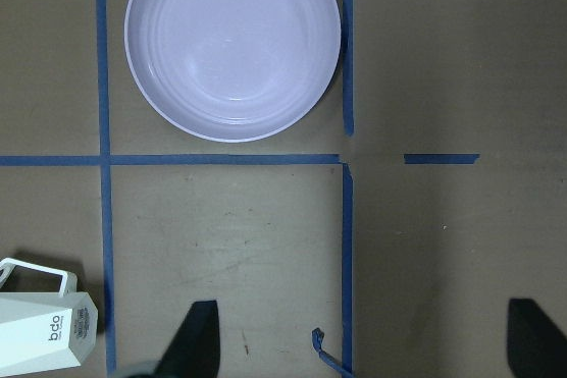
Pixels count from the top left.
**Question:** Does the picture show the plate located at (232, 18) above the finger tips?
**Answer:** Yes.

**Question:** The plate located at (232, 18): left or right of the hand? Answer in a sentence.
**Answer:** To reach the plate located at (232, 18), the hand has to go left.

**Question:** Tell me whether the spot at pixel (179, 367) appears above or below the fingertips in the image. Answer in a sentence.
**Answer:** The spot at pixel (179, 367) appears below the fingertips in the image.

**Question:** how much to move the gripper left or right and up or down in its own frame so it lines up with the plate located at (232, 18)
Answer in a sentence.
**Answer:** The gripper should go 10.6 cm to the left and 13.8 cm up.

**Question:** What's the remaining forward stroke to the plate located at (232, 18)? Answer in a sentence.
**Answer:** Moving straight along its axis, the tool tip reaches the level of the plate located at (232, 18) after 31.0 cm.

